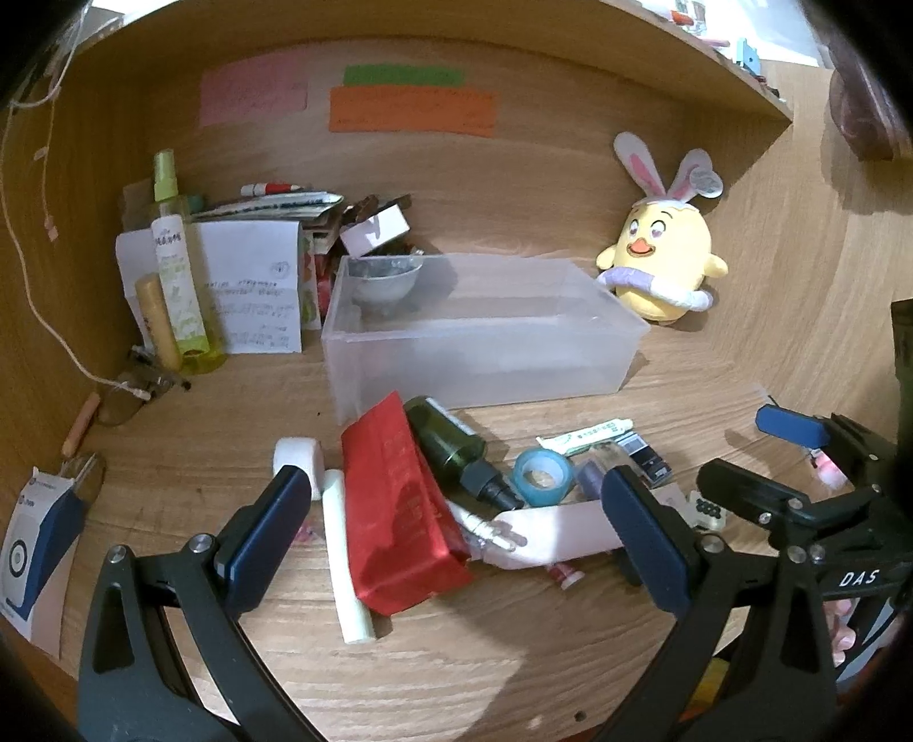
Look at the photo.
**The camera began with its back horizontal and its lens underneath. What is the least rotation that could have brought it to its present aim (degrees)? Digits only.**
54

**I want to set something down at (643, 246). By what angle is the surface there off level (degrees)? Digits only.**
69

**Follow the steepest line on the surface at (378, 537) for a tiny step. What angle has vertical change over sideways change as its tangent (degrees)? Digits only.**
35

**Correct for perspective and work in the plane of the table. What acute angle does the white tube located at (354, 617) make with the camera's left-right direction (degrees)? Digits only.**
71

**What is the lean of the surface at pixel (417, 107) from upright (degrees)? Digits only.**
1

